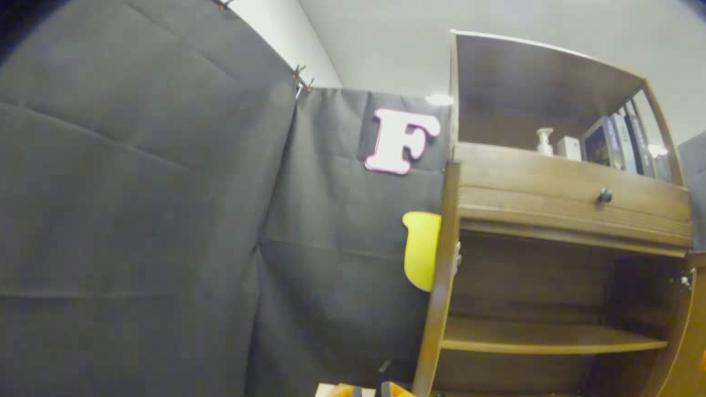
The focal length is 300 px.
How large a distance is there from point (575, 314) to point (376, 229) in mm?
777

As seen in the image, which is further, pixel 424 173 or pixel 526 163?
pixel 424 173

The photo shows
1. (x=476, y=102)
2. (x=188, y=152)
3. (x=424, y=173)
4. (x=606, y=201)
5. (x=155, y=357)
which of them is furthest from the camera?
(x=424, y=173)

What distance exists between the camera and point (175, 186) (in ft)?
2.295

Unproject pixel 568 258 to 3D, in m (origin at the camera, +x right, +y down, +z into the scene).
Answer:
(0.659, 0.178, 0.707)

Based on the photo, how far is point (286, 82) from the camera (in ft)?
4.202

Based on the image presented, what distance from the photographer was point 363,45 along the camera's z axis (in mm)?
2151

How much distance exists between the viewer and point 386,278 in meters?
0.993

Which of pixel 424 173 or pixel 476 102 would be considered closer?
pixel 476 102

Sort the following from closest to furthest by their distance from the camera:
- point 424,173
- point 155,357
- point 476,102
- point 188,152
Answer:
point 155,357
point 188,152
point 476,102
point 424,173

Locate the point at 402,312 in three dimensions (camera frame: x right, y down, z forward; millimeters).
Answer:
(170, 446, 938)

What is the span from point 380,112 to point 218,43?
0.790 meters

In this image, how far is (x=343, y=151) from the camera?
122.5 centimetres

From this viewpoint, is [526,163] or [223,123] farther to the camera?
[223,123]

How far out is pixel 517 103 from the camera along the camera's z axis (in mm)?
856

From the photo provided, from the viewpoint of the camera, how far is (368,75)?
251.5 cm

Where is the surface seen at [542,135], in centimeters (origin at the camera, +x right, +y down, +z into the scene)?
(55.7, -24.3, 73.5)

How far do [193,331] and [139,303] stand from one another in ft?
0.642

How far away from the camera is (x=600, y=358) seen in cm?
53.9

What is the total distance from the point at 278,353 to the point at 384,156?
0.978m

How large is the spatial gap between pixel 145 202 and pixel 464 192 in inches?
28.70

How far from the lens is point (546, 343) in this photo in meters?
0.404

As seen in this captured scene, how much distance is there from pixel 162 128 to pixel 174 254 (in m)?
0.391
